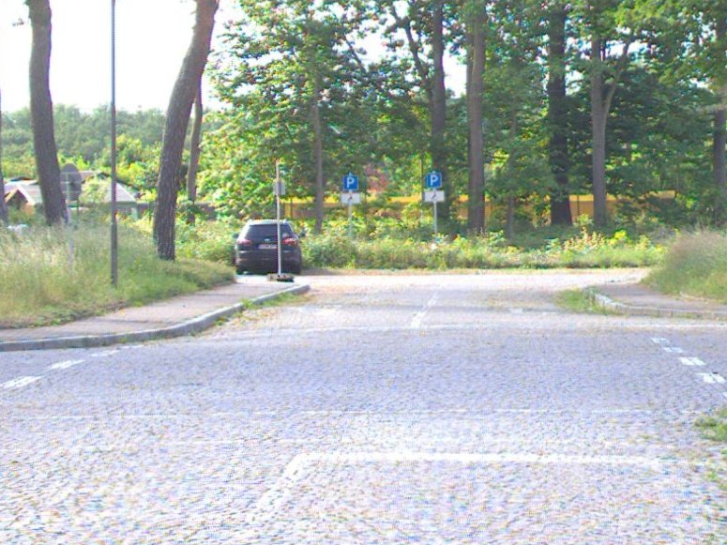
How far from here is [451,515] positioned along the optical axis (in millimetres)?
16146

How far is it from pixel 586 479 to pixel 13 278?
1161 inches

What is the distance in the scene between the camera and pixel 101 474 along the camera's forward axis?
19.1 meters

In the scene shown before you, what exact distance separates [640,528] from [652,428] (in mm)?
6732

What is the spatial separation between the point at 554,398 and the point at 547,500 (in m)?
8.89

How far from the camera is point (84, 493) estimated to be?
1771 cm

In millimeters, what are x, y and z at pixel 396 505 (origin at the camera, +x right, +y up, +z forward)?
(168, -1187, 16556)

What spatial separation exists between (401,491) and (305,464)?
6.56 ft

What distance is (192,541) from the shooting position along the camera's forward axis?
14711mm

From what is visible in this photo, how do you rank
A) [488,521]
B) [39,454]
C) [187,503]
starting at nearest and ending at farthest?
1. [488,521]
2. [187,503]
3. [39,454]

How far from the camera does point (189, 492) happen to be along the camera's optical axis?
17.5 metres

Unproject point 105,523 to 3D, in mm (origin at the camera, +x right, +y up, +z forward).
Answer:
(-1256, -1221, 15786)

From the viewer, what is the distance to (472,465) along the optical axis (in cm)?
1920

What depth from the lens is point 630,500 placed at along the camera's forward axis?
1701cm

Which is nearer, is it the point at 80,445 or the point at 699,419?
the point at 80,445

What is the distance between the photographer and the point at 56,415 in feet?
80.9

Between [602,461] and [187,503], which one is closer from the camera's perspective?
[187,503]

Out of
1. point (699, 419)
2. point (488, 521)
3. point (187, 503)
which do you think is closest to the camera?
point (488, 521)

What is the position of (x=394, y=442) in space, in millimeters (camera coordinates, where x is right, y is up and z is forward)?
(206, -1105, 21134)

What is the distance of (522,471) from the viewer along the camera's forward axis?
18929 millimetres

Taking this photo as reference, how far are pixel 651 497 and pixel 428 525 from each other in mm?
2092

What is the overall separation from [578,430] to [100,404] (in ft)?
16.5

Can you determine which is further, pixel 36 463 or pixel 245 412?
pixel 245 412
